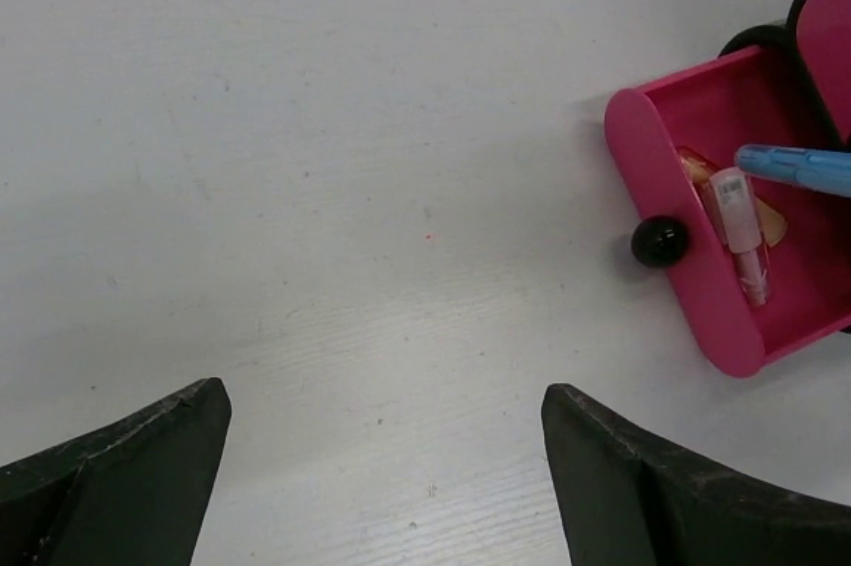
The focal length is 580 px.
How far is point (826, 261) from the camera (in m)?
0.36
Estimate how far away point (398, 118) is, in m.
0.33
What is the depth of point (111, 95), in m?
0.29
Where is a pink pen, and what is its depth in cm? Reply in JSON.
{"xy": [730, 184], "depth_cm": 33.0}
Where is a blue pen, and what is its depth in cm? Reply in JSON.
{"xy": [848, 176], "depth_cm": 24.4}
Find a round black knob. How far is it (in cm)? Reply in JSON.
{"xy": [661, 239], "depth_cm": 31.9}
